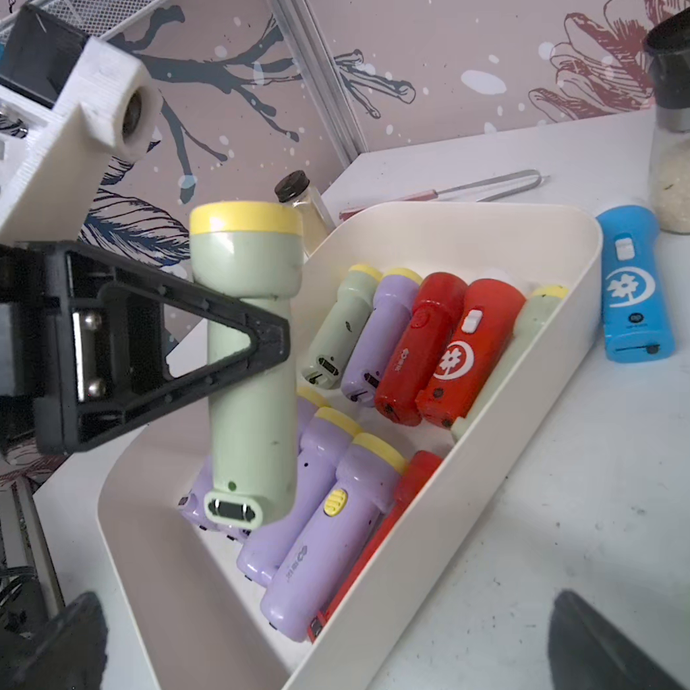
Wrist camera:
The side of the gripper that the cream tray at <581, 300> is on is the right.
In the pointing direction, the distance still to close between the jaws and the cream tray at <581, 300> is 0.192 meters.
